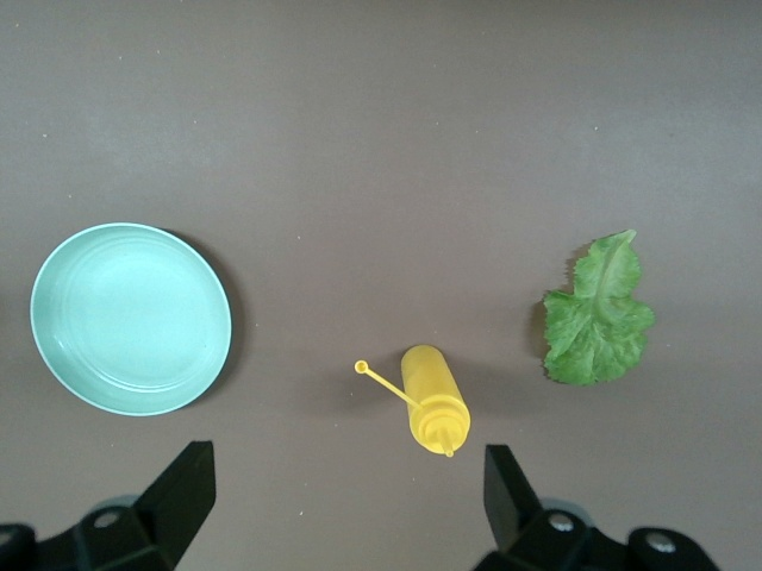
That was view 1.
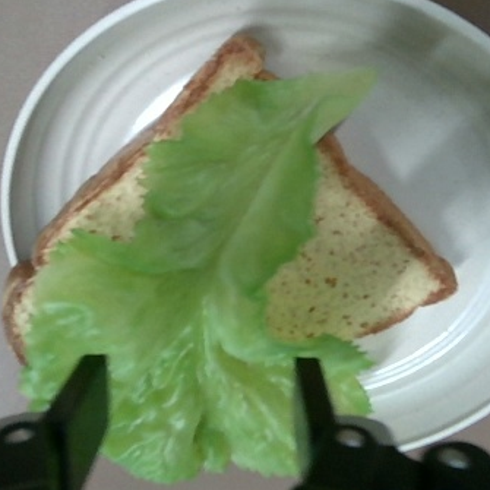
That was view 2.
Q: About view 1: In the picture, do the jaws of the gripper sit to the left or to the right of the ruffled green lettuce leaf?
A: left
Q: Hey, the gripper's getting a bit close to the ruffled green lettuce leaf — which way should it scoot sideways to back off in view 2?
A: right
